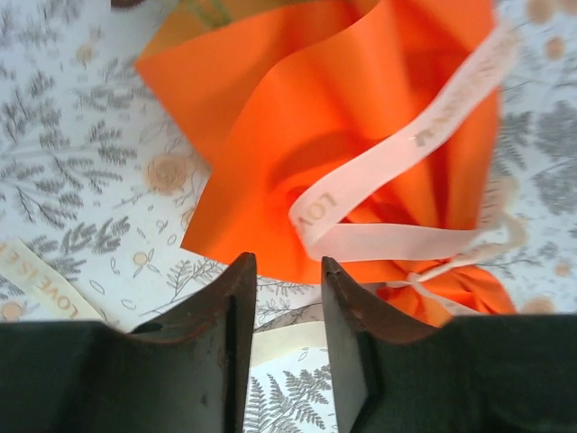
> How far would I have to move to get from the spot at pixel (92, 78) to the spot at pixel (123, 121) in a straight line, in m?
0.035 metres
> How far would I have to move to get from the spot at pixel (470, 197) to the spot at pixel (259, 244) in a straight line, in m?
0.143 metres
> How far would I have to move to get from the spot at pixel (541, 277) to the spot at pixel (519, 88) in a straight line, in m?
0.175 metres
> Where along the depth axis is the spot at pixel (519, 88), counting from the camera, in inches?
12.5 inches
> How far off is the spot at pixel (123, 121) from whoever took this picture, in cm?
24.9 centimetres
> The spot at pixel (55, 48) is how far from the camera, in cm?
23.9 centimetres
